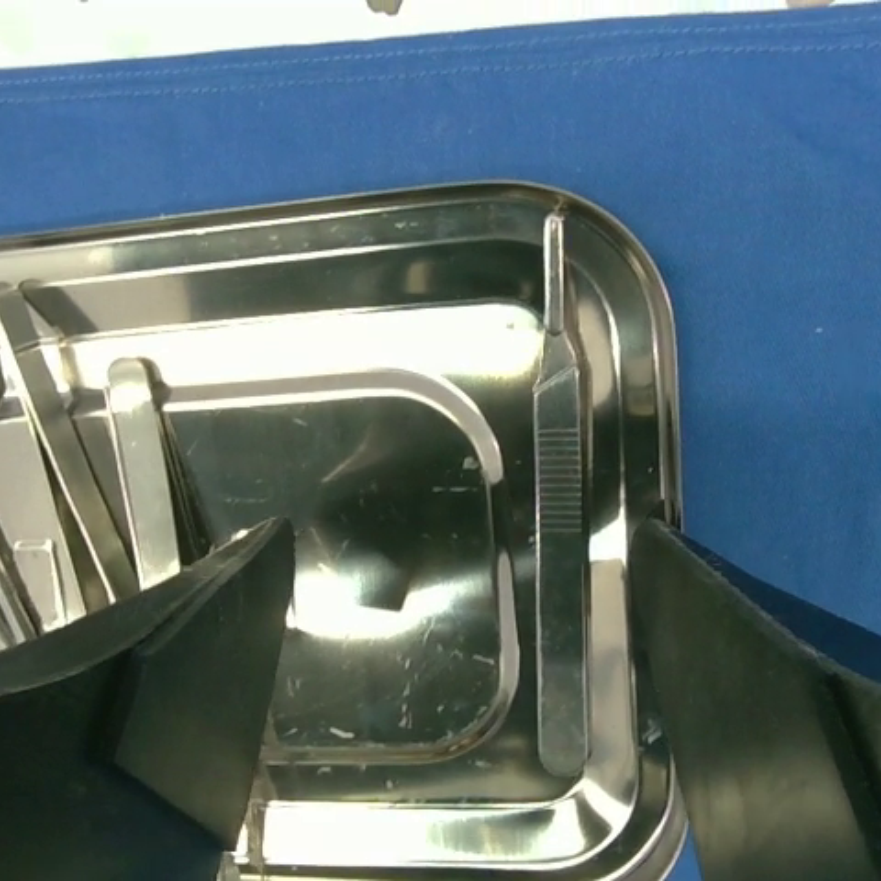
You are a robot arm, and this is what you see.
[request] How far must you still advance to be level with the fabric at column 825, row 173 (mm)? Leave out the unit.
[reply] 47
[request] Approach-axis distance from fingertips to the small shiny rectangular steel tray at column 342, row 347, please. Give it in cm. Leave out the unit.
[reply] 3.5
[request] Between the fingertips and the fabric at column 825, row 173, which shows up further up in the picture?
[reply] the fabric at column 825, row 173
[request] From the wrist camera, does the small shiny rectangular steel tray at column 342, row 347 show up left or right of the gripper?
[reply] left
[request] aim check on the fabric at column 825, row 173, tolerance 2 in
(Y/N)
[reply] N
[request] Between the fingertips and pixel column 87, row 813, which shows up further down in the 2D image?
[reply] pixel column 87, row 813
